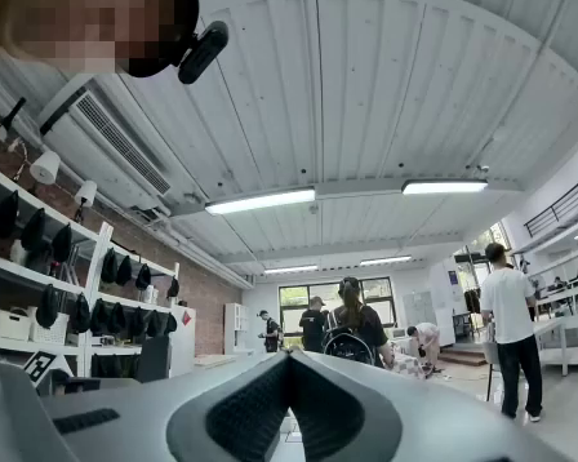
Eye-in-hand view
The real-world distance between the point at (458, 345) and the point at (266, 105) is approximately 6.30 metres.
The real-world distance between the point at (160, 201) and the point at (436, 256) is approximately 6.15 metres.
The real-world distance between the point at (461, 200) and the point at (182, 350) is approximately 4.69 metres.
